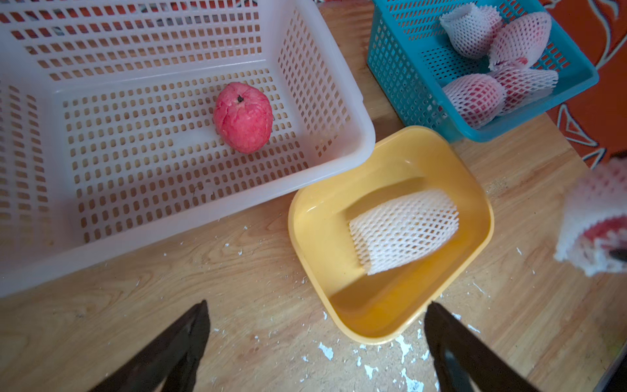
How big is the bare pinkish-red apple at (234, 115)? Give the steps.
Physical size ≈ 6.2 cm
Opposite edges: (215, 110), (271, 126)
Size in pixels = √((271 - 215)² + (126 - 110)²) = 58 px
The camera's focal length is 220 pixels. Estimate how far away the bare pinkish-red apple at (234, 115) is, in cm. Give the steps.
Depth = focal length × physical size / size in pixels = 220 × 6.2 / 58 = 23.5 cm
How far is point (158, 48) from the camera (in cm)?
27.9
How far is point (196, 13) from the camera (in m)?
0.267
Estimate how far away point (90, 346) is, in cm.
20.4
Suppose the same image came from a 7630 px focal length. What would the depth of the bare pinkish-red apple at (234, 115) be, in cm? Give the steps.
Depth = focal length × physical size / size in pixels = 7630 × 6.2 / 58 = 815.6 cm
